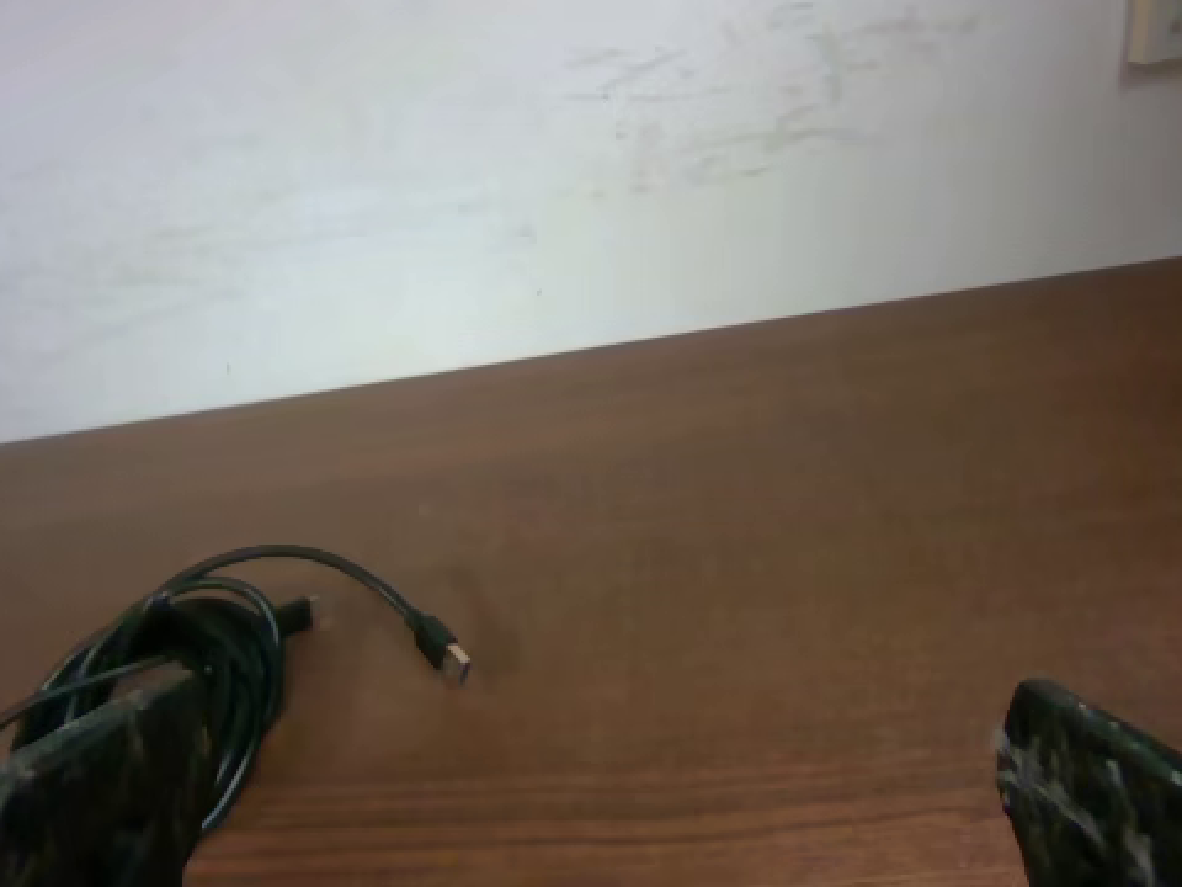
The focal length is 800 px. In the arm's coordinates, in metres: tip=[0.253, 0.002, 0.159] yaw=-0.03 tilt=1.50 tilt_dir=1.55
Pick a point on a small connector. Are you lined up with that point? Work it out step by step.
Small connector: pixel (444, 651)
Where the gripper would land, going straight down: below the picture
Gap right in the picture ≈ -0.105 m
Gap up in the picture ≈ 0.196 m
Picture right, in the arm's axes = (cos(yaw), sin(yaw)) = (cos(-0.03), sin(-0.03)) = (1.000, -0.030)
Picture up, in the arm's axes = (-sin(yaw), cos(yaw)) = (0.030, 1.000)
Move = gap right × picture right + gap up × picture up = -0.105 × (1.000, -0.030) + 0.196 × (0.030, 1.000) = (-0.099, 0.199) m
New position = tip + move = (0.253, 0.002) + (-0.099, 0.199) = (0.154, 0.201) m
Length of the move = √((-0.099)² + 0.199²) = 0.222 m
Lined up (within 0.02 m)? 0.222 ≥ 0.02, so no
